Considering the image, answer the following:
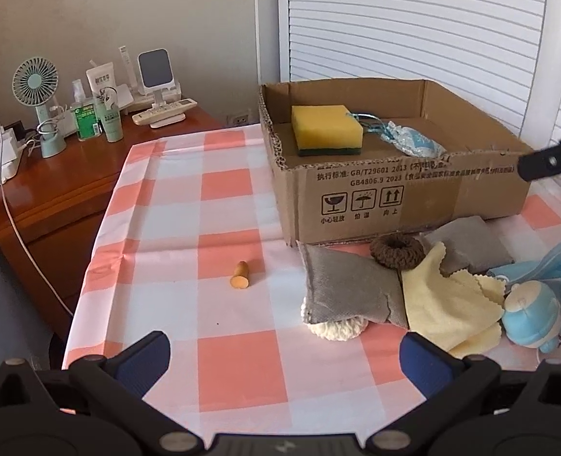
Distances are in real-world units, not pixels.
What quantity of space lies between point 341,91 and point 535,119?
11.66 inches

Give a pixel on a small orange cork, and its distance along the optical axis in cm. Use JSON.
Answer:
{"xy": [241, 274], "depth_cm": 26.8}

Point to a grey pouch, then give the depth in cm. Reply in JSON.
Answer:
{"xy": [347, 283], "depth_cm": 23.3}

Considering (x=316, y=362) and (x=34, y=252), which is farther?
(x=34, y=252)

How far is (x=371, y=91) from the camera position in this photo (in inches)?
18.33

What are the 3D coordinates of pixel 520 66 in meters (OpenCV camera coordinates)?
(0.375, -0.260, 0.436)

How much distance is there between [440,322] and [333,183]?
0.124 metres

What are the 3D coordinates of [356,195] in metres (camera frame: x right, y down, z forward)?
(0.058, -0.025, 0.272)

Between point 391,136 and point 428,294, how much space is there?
0.224 metres

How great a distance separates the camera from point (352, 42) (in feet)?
2.433

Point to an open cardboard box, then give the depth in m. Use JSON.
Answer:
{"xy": [386, 210], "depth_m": 0.287}

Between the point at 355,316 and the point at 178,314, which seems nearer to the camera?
the point at 355,316

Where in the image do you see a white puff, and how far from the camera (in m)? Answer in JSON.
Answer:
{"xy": [338, 329], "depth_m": 0.224}

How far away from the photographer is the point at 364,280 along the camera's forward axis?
0.237 meters

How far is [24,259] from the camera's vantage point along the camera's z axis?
0.495 m

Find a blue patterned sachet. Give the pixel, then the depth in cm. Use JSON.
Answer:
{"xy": [410, 142], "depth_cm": 36.5}

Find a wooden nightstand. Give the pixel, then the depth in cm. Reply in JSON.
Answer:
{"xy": [61, 196], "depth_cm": 49.9}

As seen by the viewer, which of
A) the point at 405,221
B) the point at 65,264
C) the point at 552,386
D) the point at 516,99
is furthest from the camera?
the point at 65,264

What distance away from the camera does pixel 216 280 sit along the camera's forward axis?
27.9 cm

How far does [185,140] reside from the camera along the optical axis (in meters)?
0.477

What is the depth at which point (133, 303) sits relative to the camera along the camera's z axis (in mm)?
258

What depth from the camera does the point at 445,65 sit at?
1.855 feet

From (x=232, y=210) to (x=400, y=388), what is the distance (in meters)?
0.224
